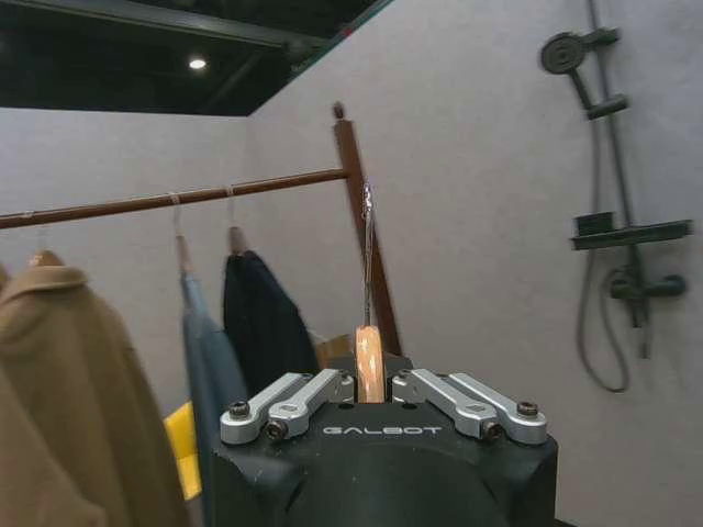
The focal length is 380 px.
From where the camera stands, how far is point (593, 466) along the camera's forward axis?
1.069m

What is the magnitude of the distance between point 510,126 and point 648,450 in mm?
923

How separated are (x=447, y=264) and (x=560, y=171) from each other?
1.439 feet

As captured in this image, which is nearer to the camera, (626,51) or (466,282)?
(626,51)

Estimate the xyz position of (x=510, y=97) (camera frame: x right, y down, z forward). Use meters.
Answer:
(0.443, -0.422, 1.050)

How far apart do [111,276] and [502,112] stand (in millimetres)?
1620

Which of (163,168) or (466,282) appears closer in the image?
(466,282)

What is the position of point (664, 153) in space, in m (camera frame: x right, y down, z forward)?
(0.704, -0.215, 0.847)

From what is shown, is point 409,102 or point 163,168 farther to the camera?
point 163,168

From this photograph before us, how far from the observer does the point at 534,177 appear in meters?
1.051

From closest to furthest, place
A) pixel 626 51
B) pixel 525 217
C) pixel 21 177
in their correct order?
pixel 626 51 < pixel 525 217 < pixel 21 177

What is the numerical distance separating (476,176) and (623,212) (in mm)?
399

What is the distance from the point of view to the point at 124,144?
5.569 ft

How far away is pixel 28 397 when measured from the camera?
1.835ft

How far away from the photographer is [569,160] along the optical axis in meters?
0.974

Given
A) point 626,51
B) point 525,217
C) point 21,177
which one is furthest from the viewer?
point 21,177

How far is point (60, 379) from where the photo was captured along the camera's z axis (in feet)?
1.956

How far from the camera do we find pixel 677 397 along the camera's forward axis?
903mm

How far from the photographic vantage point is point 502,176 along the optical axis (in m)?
1.111

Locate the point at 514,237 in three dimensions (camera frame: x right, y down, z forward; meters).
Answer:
(0.484, -0.033, 1.119)

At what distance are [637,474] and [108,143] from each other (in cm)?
222.8

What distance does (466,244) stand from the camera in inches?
48.30

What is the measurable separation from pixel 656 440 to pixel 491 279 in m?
0.562
